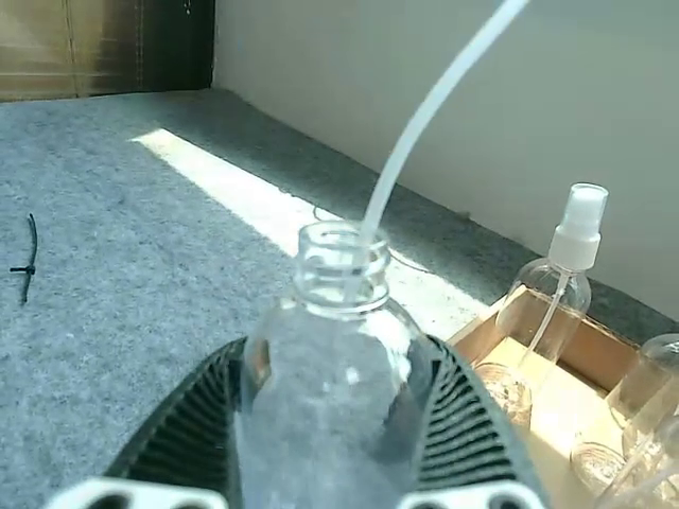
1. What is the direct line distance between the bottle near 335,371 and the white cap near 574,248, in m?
about 0.182m
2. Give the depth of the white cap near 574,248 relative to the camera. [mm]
about 242mm
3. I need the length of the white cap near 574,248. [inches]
about 1.7in
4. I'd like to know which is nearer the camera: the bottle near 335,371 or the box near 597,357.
the bottle
